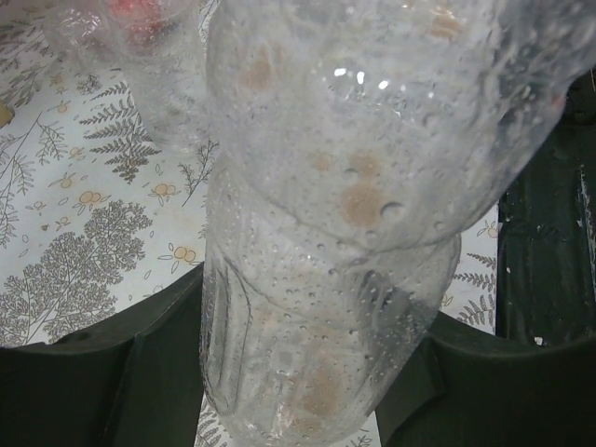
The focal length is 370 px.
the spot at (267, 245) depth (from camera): 82 millimetres
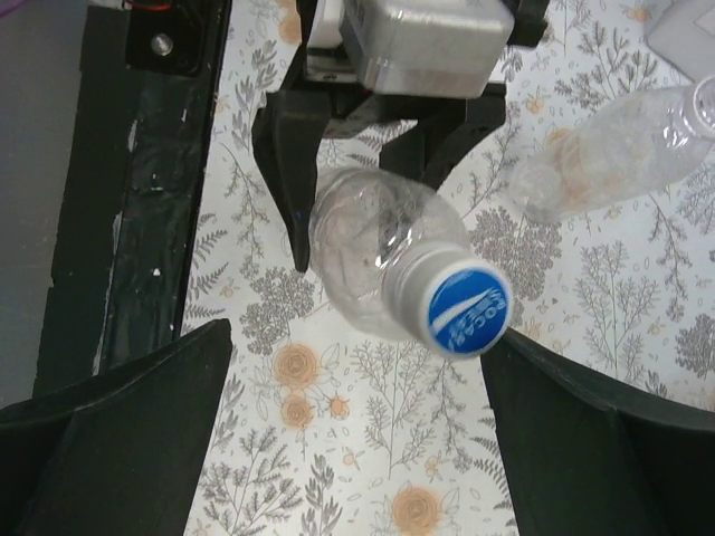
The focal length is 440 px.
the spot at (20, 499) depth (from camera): 60 millimetres
